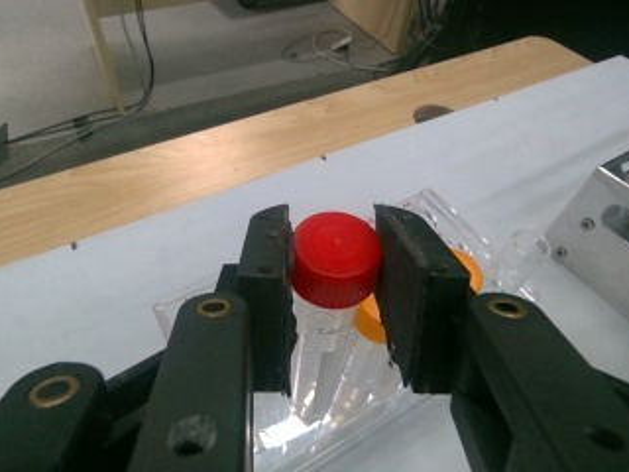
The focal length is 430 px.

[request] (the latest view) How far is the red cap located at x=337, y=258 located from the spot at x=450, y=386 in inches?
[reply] 1.4
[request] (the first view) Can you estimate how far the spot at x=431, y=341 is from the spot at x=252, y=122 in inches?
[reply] 14.4
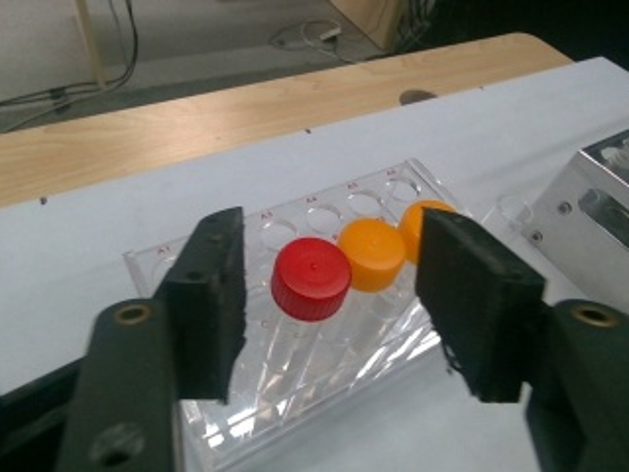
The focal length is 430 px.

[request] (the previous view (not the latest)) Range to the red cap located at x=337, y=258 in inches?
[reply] 3.8
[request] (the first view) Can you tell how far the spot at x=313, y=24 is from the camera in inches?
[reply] 81.4
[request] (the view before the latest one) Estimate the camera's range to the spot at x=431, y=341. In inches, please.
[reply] 3.2
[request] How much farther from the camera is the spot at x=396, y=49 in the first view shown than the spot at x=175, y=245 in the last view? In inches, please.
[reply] 67.0
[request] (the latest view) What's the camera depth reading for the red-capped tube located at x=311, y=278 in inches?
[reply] 4.3
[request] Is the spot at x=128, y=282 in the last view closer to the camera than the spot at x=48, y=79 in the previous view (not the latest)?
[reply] yes
